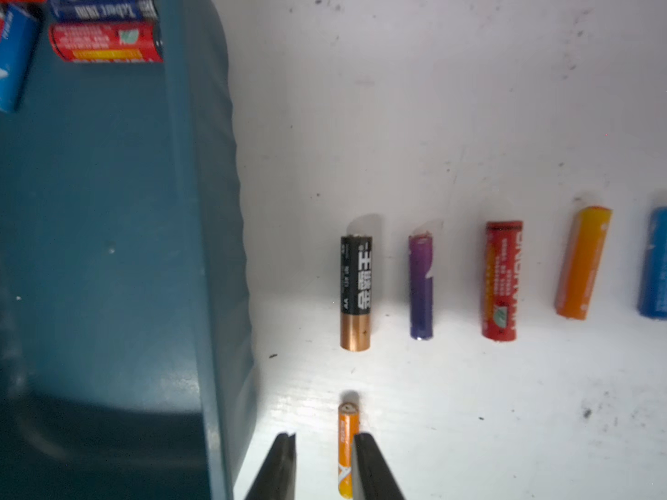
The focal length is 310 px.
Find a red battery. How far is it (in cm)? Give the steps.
Pixel: (504, 232)
Opposite edges: (499, 341), (504, 221)
Size in pixels = √((504 − 499)² + (341 − 221)²) = 120 px
True size ≈ 4.6 cm
Distance = focal length × true size ÷ size in pixels = 310 × 4.6 ÷ 120 = 11.9 cm
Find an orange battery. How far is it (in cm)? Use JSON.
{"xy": [589, 228], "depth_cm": 12.2}
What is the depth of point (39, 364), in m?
0.17
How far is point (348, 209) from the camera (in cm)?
13.9
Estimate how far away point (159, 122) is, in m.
0.14
